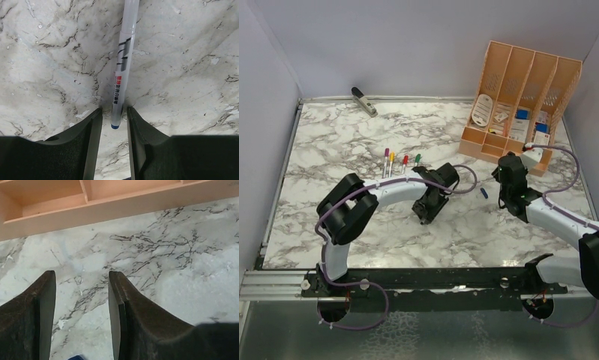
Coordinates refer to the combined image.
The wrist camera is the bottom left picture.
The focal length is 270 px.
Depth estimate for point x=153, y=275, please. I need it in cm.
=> 24.7 cm
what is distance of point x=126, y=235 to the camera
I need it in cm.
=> 25.8 cm
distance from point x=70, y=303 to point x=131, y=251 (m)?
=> 0.075 m
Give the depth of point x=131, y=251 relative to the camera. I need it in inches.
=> 10.0 in
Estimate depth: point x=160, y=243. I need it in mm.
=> 251 mm
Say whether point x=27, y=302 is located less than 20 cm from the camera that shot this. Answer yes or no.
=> yes
